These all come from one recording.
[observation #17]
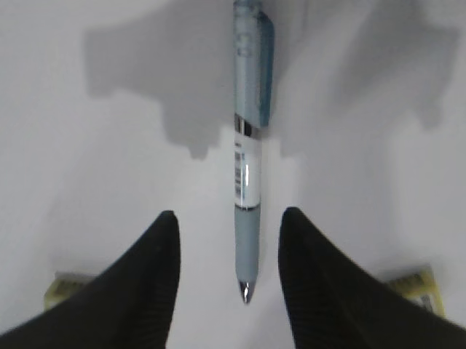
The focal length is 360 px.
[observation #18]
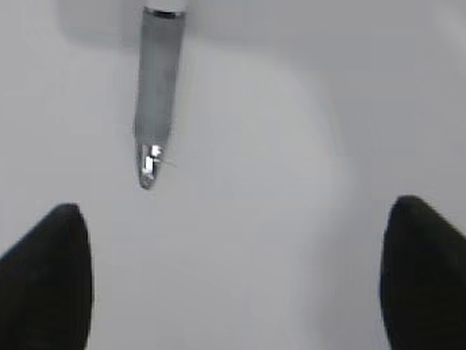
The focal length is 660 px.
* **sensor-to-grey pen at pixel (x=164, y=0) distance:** 17.4 cm
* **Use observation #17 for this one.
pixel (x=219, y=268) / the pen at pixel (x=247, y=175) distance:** 5.6 cm
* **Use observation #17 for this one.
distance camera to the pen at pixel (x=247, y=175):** 15.0 cm
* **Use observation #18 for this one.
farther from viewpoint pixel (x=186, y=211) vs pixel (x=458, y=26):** pixel (x=186, y=211)
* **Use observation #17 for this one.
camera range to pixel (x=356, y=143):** 15.5 cm
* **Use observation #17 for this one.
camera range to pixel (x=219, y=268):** 17.8 cm
